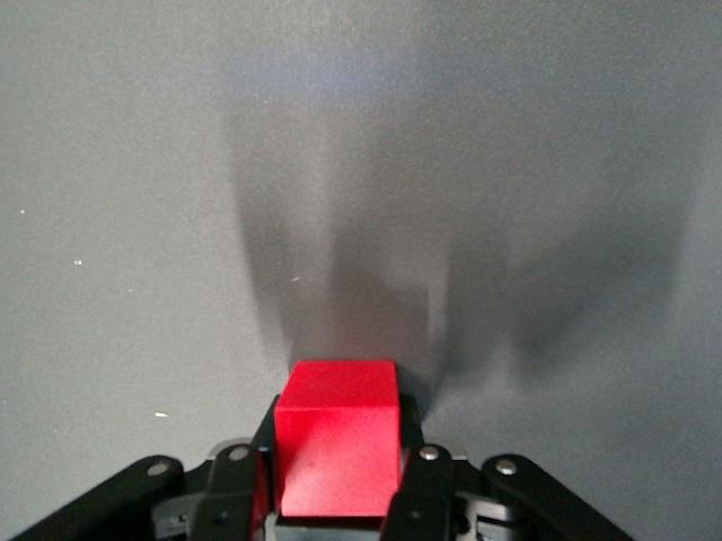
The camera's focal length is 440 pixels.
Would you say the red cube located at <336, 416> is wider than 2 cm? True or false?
True
